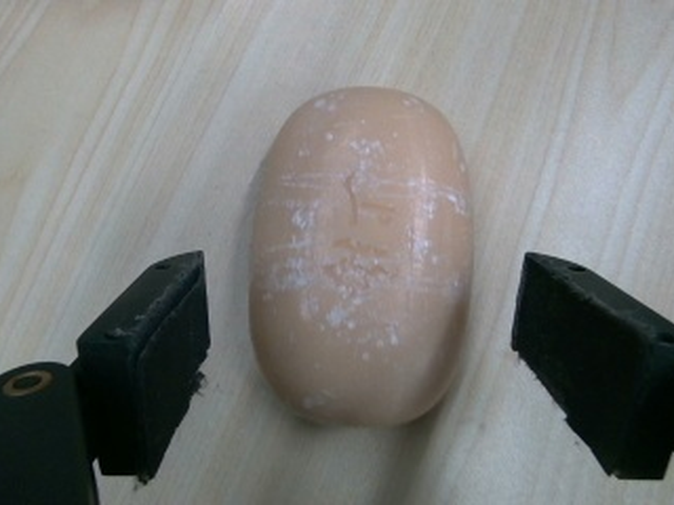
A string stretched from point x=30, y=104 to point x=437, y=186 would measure 138 mm.
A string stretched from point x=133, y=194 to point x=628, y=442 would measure 141 mm.
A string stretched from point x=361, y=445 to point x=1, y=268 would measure 125 mm.
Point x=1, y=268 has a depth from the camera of 141 mm.
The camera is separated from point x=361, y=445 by 131 mm.
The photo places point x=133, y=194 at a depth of 145 mm.
